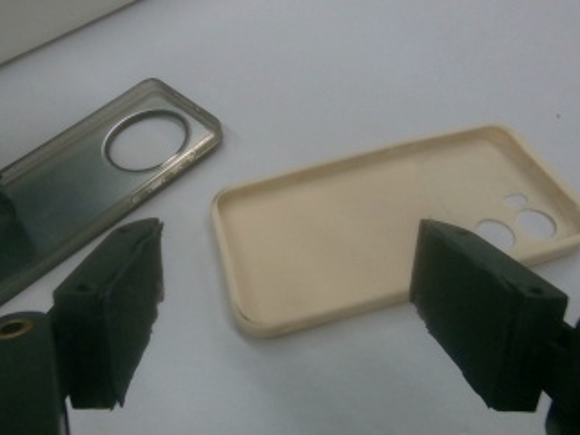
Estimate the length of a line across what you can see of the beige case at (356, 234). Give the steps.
Physical span ≈ 17.1 cm
Edges: (225, 269), (560, 180)
Apparent span = √((560 - 225)² + (269 - 180)²) = 347 px
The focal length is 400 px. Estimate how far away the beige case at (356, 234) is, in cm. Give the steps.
Depth = focal length · physical span / apparent span = 400 · 17.1 / 347 = 19.7 cm
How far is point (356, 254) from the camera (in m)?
0.19
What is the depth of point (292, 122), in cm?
24.9
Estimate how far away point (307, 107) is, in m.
0.26
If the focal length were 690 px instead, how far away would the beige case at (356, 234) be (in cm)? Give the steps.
Depth = focal length · physical span / apparent span = 690 · 17.1 / 347 = 34.0 cm
